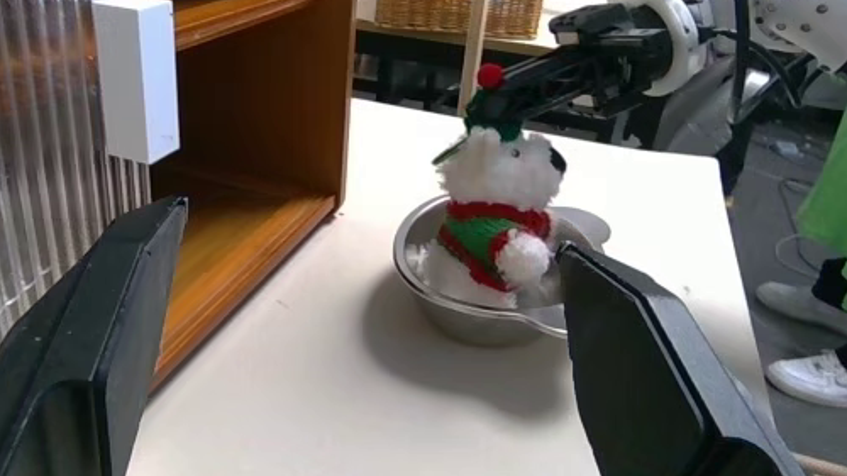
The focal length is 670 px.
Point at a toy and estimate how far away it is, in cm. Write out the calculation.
Position in the image: (502, 175)
Opposite edges: (441, 176), (553, 197)
Span in the image = sqrt((553 - 441)**2 + (197 - 176)**2) = 114 px
Real span ~ 6.1 cm
Distance = focal length * real span / span in the image = 670 * 6.1 / 114 = 35.9 cm
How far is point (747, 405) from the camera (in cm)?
7.1
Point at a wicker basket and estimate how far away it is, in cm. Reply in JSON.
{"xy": [412, 4], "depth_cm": 97.9}
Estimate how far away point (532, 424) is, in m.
0.33
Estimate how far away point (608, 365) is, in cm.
9.0
